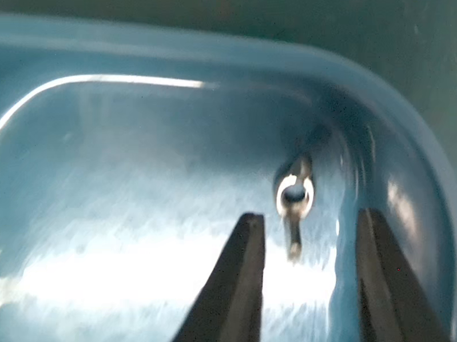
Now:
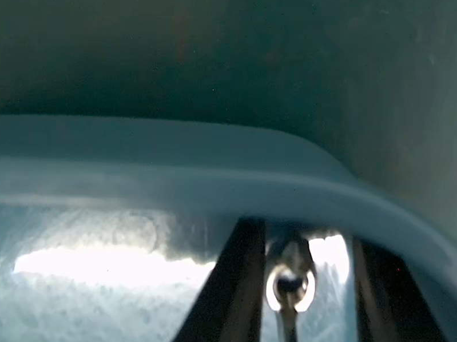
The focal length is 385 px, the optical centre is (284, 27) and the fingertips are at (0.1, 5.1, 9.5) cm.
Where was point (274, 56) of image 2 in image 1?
[294, 20]
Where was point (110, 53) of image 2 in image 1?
[169, 13]
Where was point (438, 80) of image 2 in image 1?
[420, 46]
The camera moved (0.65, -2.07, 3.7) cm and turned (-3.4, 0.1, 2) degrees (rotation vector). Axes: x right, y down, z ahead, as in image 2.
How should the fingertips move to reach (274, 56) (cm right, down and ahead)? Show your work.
Match in image 1: (294, 20)
Lens distortion: small
Corrected for the turn = (294, 20) rotated by (3.4, -0.1, -2) degrees = (293, -3)
Disparity in y = -3 − 56 = -59 px
Pixels from centre = -3 − 27 = -30 px
Depth = (focal length × move down − pixels from centre × move ahead) / disparity = (385 × (-2.07) − (-30) × 3.7) / (-59) = (-796.95 − (-111)) / (-59) = -685.95 / (-59) = 11.6 cm
Right of the camera = (x − centre x) × depth / focal length = (274 − 284) × 11.6 / 385 = -0.3 cm
Down from the camera = (y − centre y) × depth / focal length = (56 − 27) × 11.6 / 385 = 0.9 cm
From the fingertips = (right, down, depth) − fingertips = (-0.3, 0.9, 11.6) − (0.1, 5.1, 9.5) = (-0.4, -4.2, 2.1) cm
Between the fingers? no
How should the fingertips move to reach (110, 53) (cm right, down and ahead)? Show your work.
Match in image 1: (169, 13)
Lens distortion: small
Corrected for the turn = (169, 13) rotated by (3.4, -0.1, -2) degrees = (167, -6)
Disparity in y = -6 − 53 = -59 px
Pixels from centre = -6 − 27 = -33 px
Depth = (focal length × move down − pixels from centre × move ahead) / disparity = (385 × (-2.07) − (-33) × 3.7) / (-59) = (-796.95 − (-122.1)) / (-59) = -674.85 / (-59) = 11.4 cm
Right of the camera = (x − centre x) × depth / focal length = (110 − 284) × 11.4 / 385 = -5.2 cm
Down from the camera = (y − centre y) × depth / focal length = (53 − 27) × 11.4 / 385 = 0.8 cm
From the fingertips = (right, down, depth) − fingertips = (-5.2, 0.8, 11.4) − (0.1, 5.1, 9.5) = (-5.3, -4.3, 1.9) cm
Between the fingers? no
